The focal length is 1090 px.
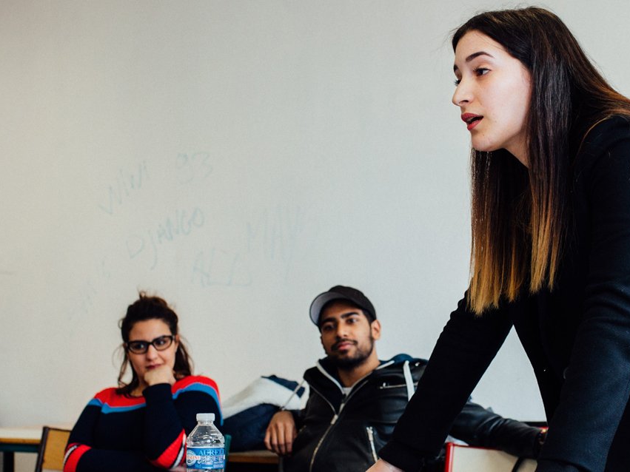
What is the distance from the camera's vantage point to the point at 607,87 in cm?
106

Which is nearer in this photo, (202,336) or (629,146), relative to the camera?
(629,146)

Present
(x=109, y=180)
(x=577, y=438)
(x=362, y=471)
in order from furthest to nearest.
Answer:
(x=109, y=180), (x=362, y=471), (x=577, y=438)

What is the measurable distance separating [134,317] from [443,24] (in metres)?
1.65

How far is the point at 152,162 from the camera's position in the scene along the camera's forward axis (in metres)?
4.87

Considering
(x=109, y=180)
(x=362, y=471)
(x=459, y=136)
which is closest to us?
(x=362, y=471)

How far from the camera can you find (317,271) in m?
4.34

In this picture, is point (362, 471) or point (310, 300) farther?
point (310, 300)

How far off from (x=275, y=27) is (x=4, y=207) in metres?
1.74

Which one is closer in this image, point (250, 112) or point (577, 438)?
point (577, 438)

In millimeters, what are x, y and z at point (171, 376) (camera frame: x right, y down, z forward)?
(-438, 430, 3368)

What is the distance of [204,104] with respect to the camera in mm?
4735

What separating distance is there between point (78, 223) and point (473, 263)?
4121 mm

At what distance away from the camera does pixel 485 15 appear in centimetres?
108

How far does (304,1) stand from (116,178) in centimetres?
120

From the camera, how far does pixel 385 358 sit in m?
4.16

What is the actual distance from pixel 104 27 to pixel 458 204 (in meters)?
2.04

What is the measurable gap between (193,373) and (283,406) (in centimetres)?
96

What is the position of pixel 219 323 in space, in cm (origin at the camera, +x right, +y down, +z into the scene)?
(-40, 37, 459)

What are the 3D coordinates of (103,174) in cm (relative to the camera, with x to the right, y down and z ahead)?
(-96, -28, 502)

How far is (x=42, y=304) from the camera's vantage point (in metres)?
5.19

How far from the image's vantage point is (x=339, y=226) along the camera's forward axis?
14.1ft

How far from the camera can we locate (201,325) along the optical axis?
15.3 ft
